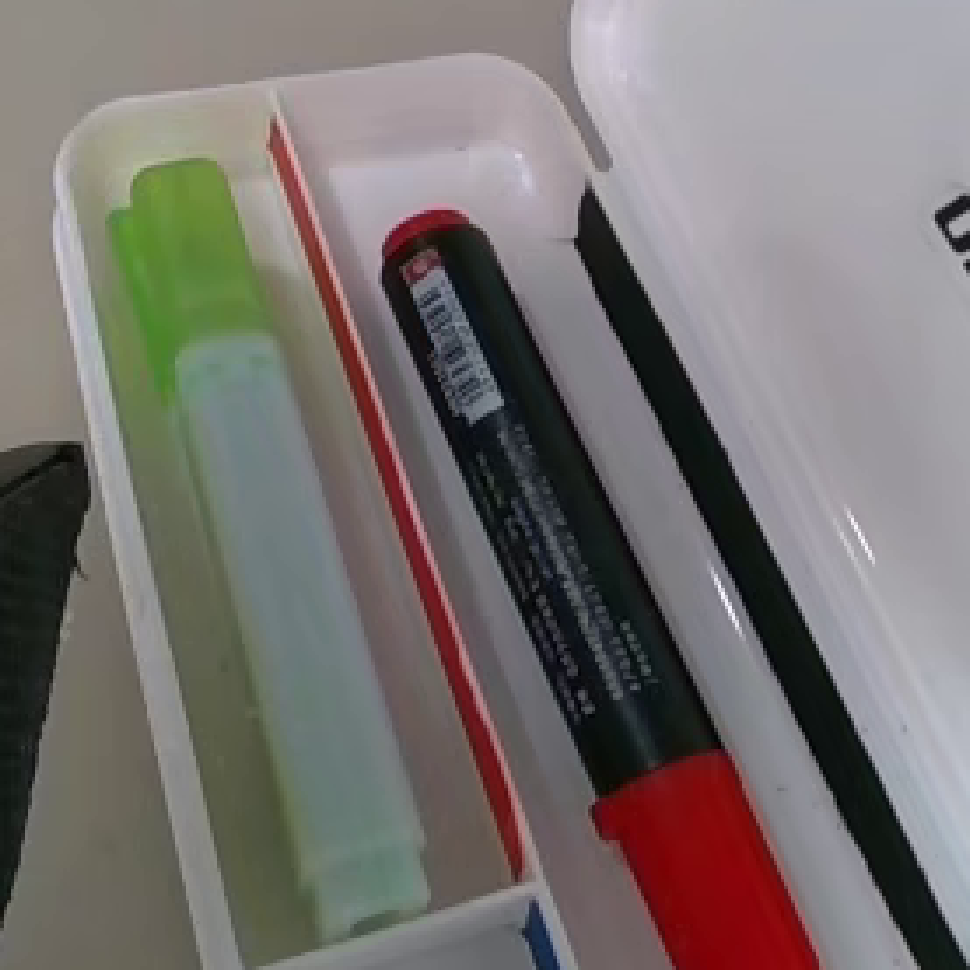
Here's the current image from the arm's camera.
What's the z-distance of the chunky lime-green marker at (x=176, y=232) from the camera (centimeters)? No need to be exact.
20
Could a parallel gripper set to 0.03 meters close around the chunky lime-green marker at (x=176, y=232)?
yes
